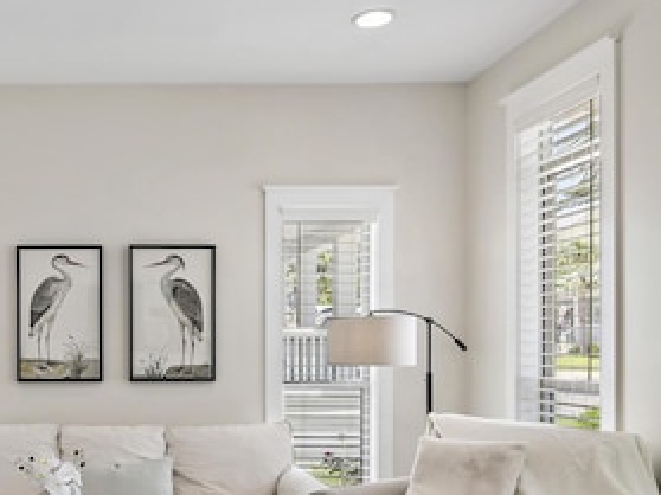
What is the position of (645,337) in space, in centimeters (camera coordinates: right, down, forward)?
(121, 36, 356)

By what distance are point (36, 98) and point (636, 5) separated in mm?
3025

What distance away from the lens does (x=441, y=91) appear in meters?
5.20

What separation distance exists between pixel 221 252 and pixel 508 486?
2154mm

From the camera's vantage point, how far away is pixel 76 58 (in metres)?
4.43

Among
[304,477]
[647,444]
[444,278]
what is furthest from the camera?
[444,278]

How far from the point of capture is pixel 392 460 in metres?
4.94

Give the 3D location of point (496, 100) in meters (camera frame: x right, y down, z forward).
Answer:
(0.85, -0.75, 4.83)

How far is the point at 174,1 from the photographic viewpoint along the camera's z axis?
12.5 ft

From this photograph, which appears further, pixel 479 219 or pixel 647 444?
pixel 479 219

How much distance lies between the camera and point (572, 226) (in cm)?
416

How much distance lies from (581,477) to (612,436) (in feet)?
0.65

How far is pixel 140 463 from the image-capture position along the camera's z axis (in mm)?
4215

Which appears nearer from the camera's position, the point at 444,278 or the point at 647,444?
the point at 647,444

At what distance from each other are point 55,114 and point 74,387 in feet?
5.01

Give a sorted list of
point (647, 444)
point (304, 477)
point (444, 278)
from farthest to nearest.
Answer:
point (444, 278) > point (304, 477) > point (647, 444)

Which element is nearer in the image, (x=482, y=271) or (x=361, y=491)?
(x=361, y=491)

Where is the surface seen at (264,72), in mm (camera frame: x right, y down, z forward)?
(-369, -932, 4807)

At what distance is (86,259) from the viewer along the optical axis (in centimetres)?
475

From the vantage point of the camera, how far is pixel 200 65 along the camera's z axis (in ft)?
15.2

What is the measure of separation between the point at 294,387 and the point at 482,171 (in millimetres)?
1572

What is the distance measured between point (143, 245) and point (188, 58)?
104 centimetres

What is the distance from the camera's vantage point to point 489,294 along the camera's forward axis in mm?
4851
